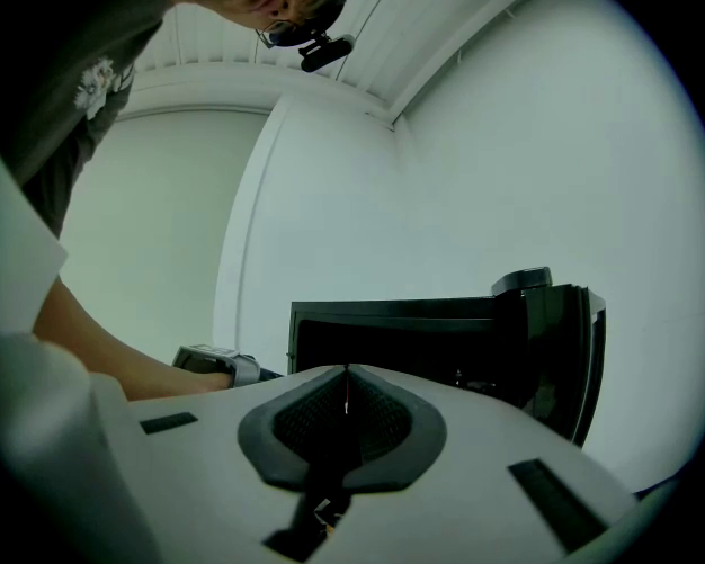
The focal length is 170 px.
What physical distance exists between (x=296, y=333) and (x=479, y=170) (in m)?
1.13

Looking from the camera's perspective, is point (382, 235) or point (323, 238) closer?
point (323, 238)

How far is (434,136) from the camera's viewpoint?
0.95 m

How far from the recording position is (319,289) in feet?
2.55

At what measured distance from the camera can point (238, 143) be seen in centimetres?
89.2

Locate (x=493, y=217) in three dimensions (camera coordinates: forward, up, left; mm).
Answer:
(668, 311, -684)

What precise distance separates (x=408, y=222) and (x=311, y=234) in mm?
674

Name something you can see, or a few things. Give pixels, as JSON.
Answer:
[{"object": "fridge", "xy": [440, 334]}]

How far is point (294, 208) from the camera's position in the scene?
0.80 metres

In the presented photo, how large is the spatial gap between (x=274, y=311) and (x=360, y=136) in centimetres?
138.8

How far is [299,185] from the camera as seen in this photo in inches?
32.54

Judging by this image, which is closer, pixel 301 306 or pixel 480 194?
pixel 301 306

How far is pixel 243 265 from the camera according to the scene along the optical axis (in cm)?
65.7

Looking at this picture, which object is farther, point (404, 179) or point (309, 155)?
point (404, 179)

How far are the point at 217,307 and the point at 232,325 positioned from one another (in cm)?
9.4

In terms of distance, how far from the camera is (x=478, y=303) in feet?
0.45

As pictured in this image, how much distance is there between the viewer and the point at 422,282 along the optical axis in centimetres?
100.4

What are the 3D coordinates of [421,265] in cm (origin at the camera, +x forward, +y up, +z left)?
(101.6, 10.4, -42.7)
